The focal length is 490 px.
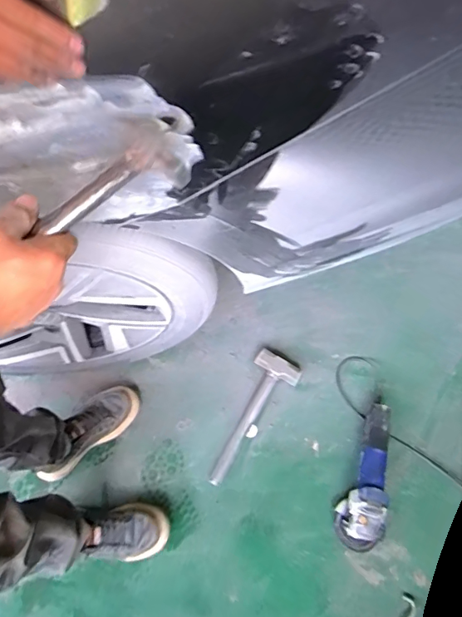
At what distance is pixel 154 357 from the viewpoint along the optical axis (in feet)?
3.854

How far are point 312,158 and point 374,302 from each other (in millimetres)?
687

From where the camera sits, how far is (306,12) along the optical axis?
16.81 inches

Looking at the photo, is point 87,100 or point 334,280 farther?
point 334,280

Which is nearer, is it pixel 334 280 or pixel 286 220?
pixel 286 220

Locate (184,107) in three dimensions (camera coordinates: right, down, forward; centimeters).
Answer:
(-4.5, -19.4, 46.9)

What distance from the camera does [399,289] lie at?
121.0 centimetres

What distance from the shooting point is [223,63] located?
1.452 feet

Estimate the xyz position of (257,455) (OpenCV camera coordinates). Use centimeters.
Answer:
(5.9, 32.9, 109.1)

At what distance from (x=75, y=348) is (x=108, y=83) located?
72.6 cm

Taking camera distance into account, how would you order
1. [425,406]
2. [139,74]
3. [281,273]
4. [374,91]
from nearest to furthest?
[139,74], [374,91], [281,273], [425,406]

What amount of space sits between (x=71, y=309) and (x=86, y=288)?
0.125 meters

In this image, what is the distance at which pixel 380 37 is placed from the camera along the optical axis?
18.34 inches

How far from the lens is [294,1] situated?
1.365 feet

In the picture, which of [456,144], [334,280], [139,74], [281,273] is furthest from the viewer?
[334,280]

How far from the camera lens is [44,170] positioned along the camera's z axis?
0.486 m

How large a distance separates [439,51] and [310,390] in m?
0.783

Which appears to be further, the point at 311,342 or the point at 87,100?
the point at 311,342

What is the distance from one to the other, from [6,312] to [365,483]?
821mm

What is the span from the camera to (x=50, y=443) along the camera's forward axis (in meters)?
0.968

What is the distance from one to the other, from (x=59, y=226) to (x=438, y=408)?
96.0 cm

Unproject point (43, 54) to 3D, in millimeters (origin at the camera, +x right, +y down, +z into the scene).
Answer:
(-149, -201, 385)

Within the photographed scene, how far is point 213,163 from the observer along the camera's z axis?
53.8 centimetres
